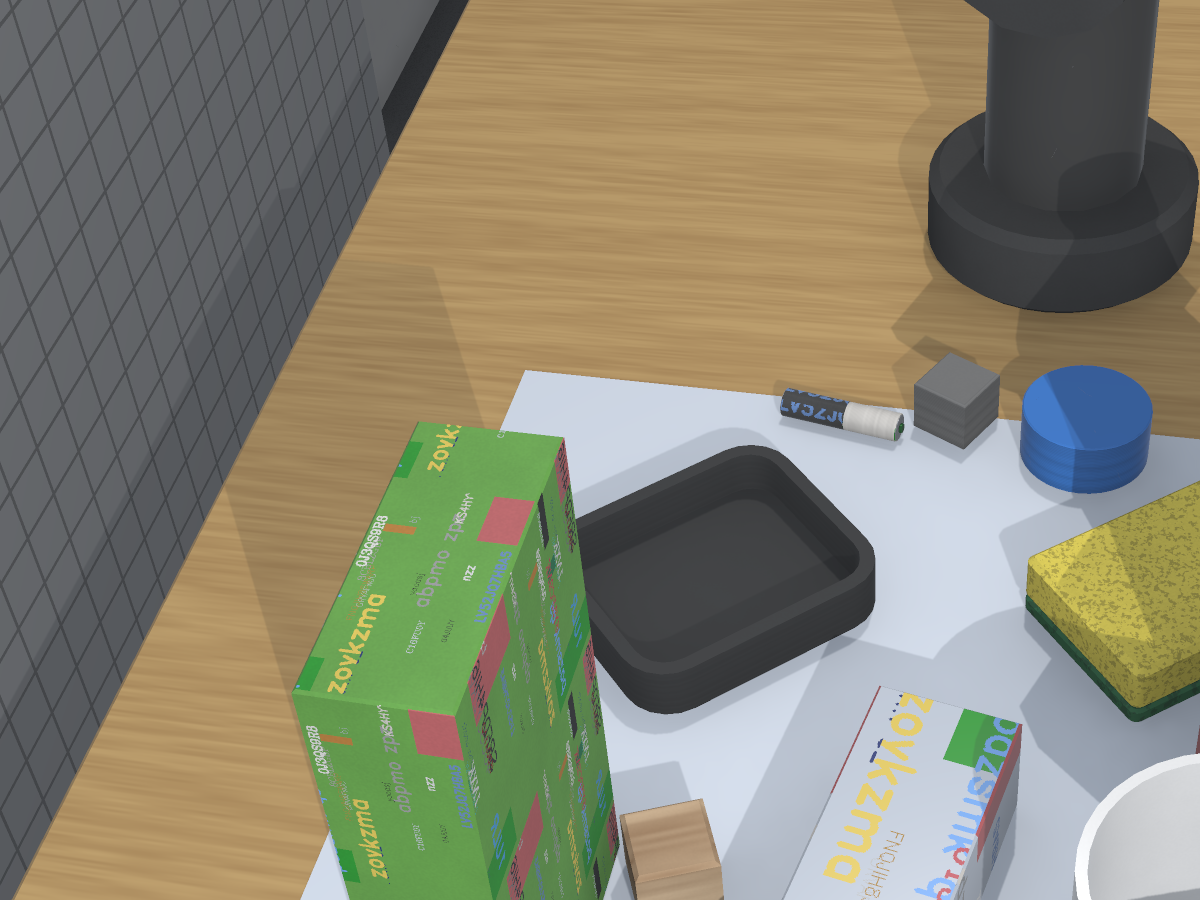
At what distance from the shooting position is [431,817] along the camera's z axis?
50.7 centimetres

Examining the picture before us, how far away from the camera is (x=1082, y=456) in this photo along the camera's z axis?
0.74 m

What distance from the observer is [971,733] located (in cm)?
62.7

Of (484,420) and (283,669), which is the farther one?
(484,420)

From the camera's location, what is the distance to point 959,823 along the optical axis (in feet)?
1.98

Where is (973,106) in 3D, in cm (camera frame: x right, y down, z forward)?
(16.0, -14.7, 92.8)

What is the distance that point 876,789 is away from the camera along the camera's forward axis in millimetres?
615

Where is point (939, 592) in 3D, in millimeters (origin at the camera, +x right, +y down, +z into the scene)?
(113, 48, 722)

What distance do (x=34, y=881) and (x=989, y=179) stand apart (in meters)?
0.43

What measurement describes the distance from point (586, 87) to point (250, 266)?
0.27 m

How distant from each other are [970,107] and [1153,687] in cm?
34.3

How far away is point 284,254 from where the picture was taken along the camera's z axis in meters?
1.21

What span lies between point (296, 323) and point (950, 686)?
2.063ft

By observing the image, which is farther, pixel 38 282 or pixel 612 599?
pixel 38 282

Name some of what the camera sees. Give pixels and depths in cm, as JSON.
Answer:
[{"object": "cylinder", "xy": [1085, 429], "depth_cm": 74.2}, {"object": "box", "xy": [464, 684], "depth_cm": 48.4}]

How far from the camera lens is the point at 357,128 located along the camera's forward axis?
4.265 ft

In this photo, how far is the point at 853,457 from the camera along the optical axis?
773 millimetres

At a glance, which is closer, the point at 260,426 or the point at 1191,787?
the point at 1191,787
